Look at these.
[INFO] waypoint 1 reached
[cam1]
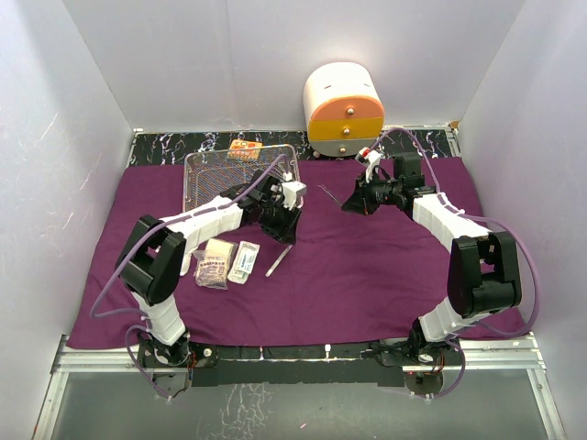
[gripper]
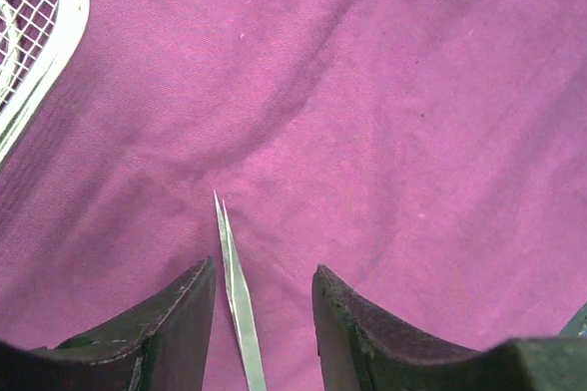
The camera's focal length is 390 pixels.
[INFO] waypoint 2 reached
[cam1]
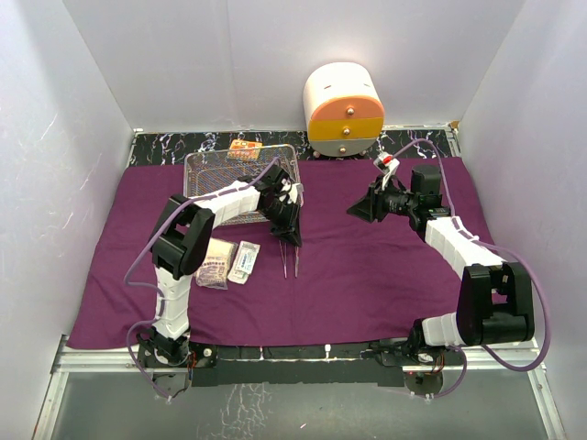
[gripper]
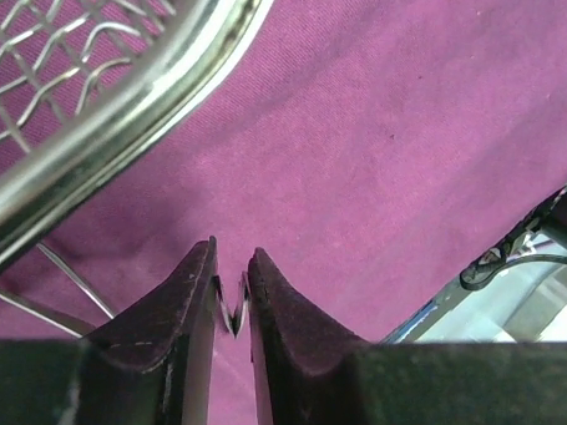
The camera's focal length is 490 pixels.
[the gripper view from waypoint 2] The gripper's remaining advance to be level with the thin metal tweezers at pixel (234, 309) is 2 centimetres.
